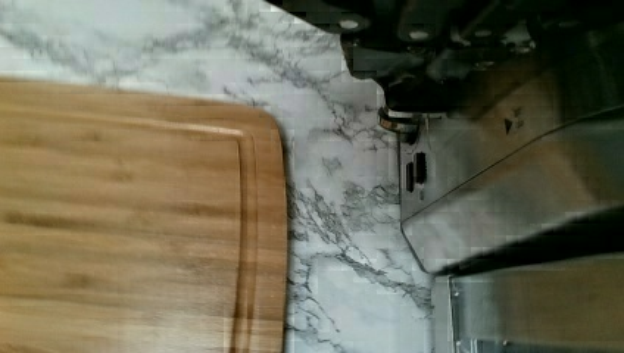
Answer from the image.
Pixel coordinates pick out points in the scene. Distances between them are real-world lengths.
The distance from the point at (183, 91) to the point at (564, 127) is 23.0 centimetres.
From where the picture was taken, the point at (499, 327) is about 17.9 centimetres away.
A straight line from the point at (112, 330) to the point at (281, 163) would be 12.4 centimetres long.
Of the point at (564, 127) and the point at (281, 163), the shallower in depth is the point at (564, 127).
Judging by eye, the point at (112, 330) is 22.9 centimetres from the camera.
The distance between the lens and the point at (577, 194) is 13.4 centimetres.
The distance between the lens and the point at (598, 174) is 12.8 centimetres.
